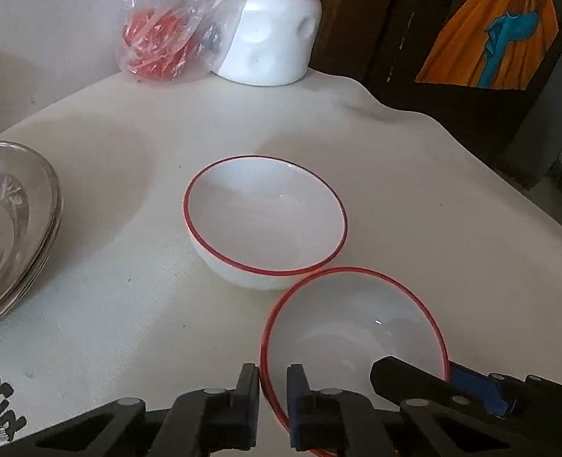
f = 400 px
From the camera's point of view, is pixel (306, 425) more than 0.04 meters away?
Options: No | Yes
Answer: Yes
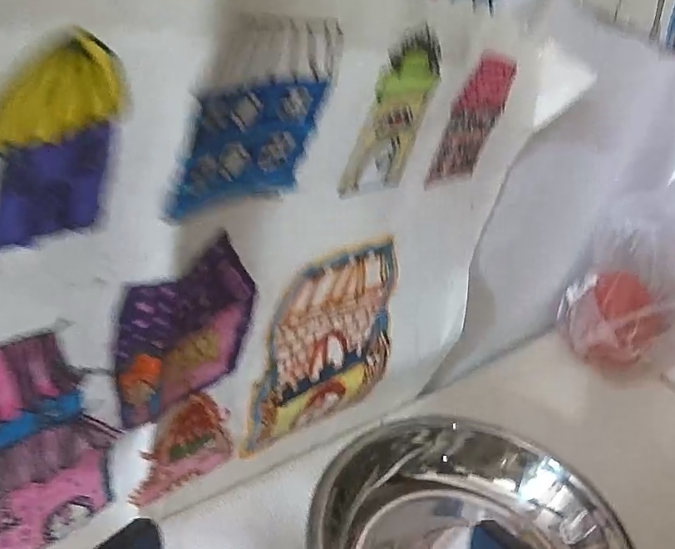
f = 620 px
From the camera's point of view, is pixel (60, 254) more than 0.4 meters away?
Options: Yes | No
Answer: No
